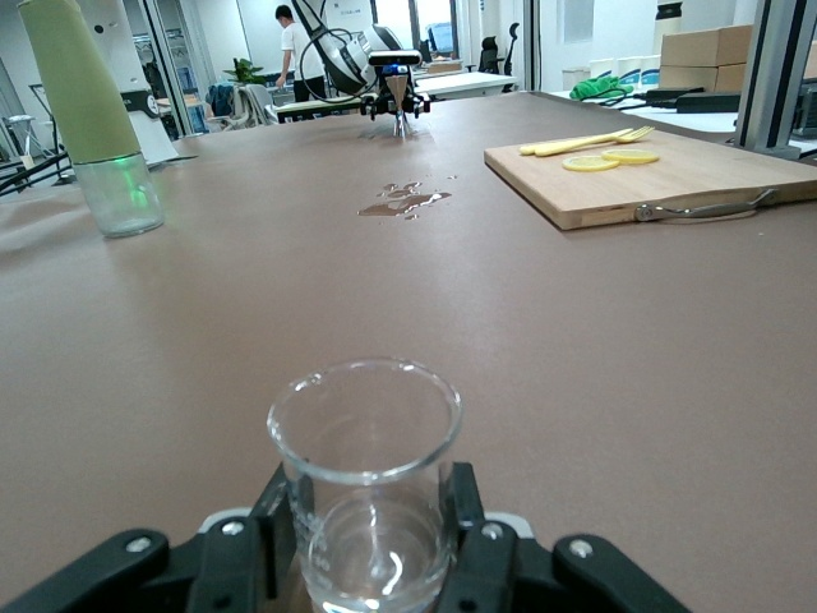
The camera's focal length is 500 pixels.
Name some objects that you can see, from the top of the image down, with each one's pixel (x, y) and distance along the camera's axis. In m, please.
1. cardboard box: [730, 45]; 0.945 m
2. cardboard box: [728, 78]; 0.968 m
3. green cloth: [604, 87]; 1.284 m
4. green cloth: [92, 120]; 0.505 m
5. yellow fork: [627, 136]; 0.617 m
6. lemon slice: [623, 156]; 0.512 m
7. lemon slice: [585, 164]; 0.517 m
8. wooden cutting board: [691, 173]; 0.453 m

